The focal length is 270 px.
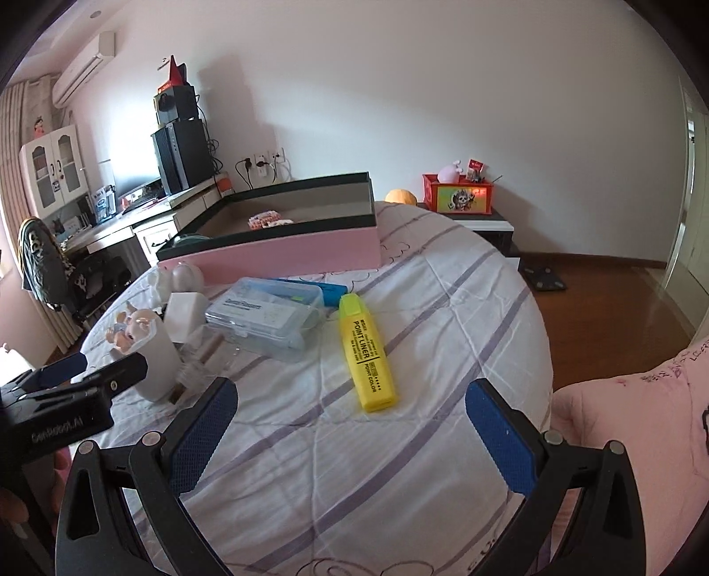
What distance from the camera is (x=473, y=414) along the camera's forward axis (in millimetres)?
97

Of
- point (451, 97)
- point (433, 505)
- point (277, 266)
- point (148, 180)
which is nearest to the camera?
point (433, 505)

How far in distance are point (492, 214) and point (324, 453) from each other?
1378 millimetres

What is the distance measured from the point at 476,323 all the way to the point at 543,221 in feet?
5.519

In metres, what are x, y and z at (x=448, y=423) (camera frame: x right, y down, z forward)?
(0.055, 0.068, 0.136)

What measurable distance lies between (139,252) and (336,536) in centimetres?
241.8

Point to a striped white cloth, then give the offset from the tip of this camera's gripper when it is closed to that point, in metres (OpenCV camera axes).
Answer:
[354, 487], offset (0.001, 0.056, -0.015)

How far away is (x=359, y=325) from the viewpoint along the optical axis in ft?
0.632

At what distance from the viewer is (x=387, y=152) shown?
124.1cm

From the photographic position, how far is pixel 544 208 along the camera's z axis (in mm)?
1290

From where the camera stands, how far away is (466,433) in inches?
5.06

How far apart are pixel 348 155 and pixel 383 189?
10.41 inches

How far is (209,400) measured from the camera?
86 millimetres

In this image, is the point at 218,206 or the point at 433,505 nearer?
the point at 433,505

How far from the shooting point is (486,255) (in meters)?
0.273

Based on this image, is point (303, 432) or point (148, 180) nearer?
point (303, 432)

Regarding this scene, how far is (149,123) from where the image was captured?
1054mm

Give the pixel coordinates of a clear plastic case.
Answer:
(265, 319)

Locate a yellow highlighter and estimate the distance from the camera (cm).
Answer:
(365, 352), 17.4 cm

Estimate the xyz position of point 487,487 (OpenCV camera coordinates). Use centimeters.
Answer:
(7.0, 9.3, 10.2)
